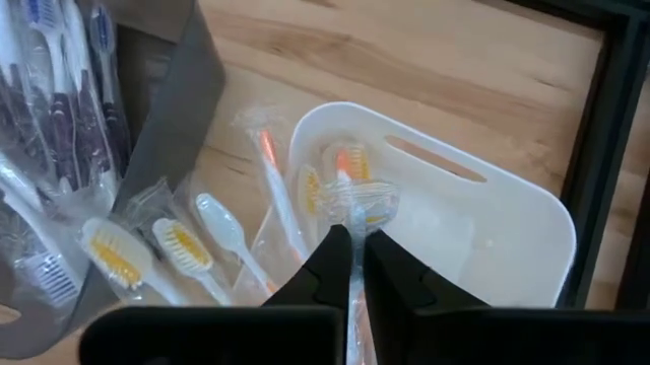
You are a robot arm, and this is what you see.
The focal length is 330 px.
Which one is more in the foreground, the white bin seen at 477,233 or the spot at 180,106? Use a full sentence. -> In this photo, of the white bin seen at 477,233 and the spot at 180,106, the one closer to the camera is the spot at 180,106.
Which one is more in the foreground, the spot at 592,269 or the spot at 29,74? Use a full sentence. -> In this photo, of the spot at 592,269 and the spot at 29,74, the one closer to the camera is the spot at 29,74.
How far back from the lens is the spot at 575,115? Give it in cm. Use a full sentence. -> In this image, the depth of the spot at 575,115 is roughly 23.8 centimeters.
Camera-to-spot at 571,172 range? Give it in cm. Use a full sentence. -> Relative to the camera, the spot at 571,172 sits at a depth of 23.0 centimeters.
